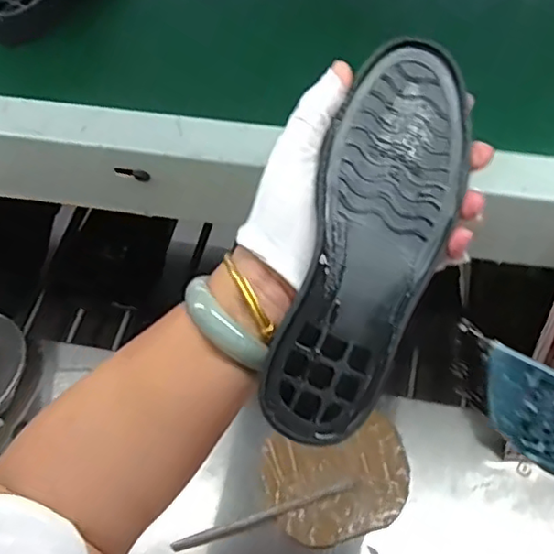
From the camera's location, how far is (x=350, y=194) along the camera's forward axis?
31.8cm

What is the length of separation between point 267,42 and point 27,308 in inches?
19.81

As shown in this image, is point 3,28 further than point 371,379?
Yes

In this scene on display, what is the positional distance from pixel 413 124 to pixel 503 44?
0.940ft

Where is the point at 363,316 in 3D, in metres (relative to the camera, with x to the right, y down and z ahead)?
(0.046, 0.021, 0.309)

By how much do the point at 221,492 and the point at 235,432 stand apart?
65 mm

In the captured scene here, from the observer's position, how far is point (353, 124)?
1.049 ft

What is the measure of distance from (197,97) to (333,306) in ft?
1.187

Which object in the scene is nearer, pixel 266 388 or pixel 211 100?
pixel 266 388

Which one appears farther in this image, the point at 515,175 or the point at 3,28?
the point at 3,28

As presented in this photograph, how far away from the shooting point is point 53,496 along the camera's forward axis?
0.333 m

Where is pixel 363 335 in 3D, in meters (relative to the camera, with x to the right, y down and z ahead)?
(0.046, 0.031, 0.308)

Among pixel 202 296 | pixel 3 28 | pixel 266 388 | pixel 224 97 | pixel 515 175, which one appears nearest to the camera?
pixel 266 388

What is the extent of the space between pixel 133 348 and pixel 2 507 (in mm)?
106

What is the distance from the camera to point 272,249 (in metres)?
0.316

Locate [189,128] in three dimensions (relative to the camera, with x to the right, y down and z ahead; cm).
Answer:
(-6.6, -11.2, 46.0)

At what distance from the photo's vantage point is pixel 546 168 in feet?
1.322

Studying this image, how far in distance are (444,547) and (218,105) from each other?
0.505 meters

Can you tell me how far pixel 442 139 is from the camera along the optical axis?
32.2 centimetres

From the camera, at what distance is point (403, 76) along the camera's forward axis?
0.320 metres

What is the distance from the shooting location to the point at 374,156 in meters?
0.321

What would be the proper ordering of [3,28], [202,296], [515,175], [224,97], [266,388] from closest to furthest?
[266,388], [202,296], [515,175], [3,28], [224,97]

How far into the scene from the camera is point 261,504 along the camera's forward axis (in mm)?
632
